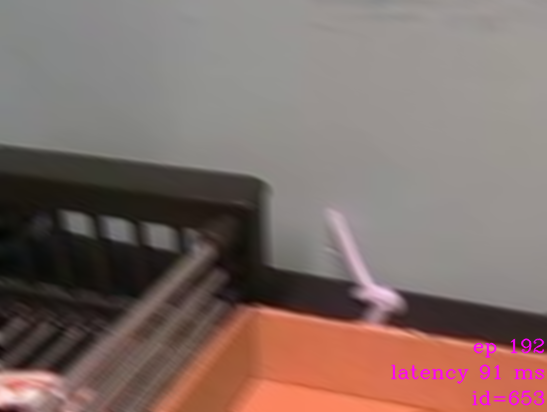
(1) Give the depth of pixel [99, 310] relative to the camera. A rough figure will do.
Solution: 43cm
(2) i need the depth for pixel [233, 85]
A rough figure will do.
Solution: 47cm
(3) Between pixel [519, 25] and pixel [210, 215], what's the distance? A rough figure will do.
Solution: 18cm
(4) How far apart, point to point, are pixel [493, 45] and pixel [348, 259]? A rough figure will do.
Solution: 15cm
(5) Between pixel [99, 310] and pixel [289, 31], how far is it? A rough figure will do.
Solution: 18cm
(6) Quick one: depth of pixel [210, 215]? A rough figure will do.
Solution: 38cm
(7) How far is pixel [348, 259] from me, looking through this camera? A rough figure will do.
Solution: 47cm
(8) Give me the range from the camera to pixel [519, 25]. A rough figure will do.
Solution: 39cm
